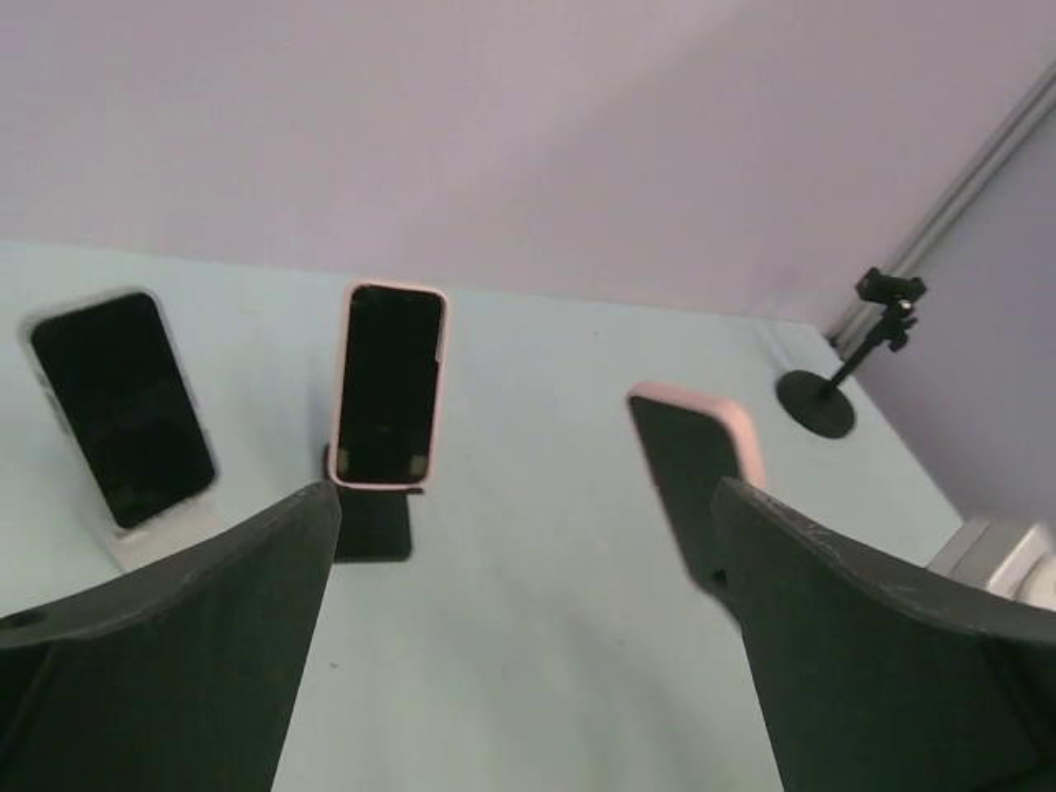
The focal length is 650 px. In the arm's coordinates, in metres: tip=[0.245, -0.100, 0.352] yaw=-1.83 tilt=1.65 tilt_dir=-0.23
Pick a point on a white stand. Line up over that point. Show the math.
White stand: pixel (167, 528)
Going straight down, the gripper lands: below the image
Gap right in the image ≈ -0.171 m
Gap up in the image ≈ 0.171 m
Image right, in the arm's axes = (cos(yaw), sin(yaw)) = (cos(-1.83), sin(-1.83)) = (-0.256, -0.967)
Image up, in the arm's axes = (-sin(yaw), cos(yaw)) = (0.967, -0.256)
Move = gap right × image right + gap up × image up = -0.171 × (-0.256, -0.967) + 0.171 × (0.967, -0.256) = (0.209, 0.122) m
New position = tip + move = (0.245, -0.100) + (0.209, 0.122) = (0.454, 0.022) m
Length of the move = √(0.209² + 0.122²) = 0.242 m
Lined up to begin with (within 0.02 m)? 0.242 ≥ 0.02, so no
